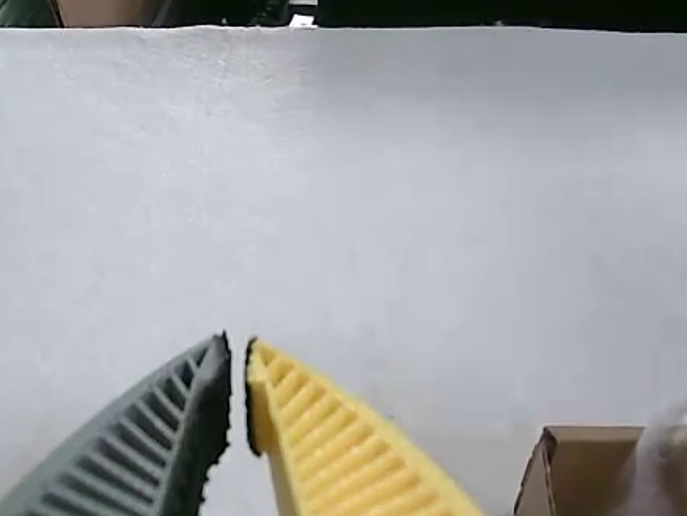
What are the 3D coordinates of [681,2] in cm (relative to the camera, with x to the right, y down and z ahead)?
(22.6, -17.2, 49.6)

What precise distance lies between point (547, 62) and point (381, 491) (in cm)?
31.1

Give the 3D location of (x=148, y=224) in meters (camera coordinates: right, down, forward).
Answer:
(-0.082, -0.014, 0.292)

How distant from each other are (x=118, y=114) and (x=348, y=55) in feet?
0.398

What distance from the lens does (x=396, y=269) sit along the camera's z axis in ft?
0.908

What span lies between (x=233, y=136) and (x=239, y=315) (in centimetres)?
10.5

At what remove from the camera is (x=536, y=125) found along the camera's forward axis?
33.4 centimetres

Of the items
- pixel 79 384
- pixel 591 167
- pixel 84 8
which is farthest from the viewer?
pixel 84 8

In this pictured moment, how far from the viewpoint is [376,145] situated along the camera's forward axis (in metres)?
0.325

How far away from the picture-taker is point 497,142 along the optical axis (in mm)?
326

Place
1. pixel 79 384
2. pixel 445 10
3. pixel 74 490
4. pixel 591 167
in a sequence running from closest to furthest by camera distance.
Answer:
pixel 74 490, pixel 79 384, pixel 591 167, pixel 445 10

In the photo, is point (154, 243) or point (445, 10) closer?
point (154, 243)

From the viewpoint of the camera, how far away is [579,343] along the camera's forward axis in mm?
254

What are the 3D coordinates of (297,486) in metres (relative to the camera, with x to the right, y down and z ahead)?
(-0.006, 0.032, 0.100)

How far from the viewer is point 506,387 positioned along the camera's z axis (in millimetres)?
242

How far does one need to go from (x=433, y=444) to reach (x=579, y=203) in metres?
0.127

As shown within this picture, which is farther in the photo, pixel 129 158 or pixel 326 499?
pixel 129 158

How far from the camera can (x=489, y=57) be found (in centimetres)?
36.8

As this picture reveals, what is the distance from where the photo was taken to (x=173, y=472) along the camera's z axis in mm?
98

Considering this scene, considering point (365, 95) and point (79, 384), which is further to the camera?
point (365, 95)

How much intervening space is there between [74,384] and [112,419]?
5.80 inches

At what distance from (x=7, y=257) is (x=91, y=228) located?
3.5cm

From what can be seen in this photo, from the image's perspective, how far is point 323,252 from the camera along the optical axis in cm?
28.3
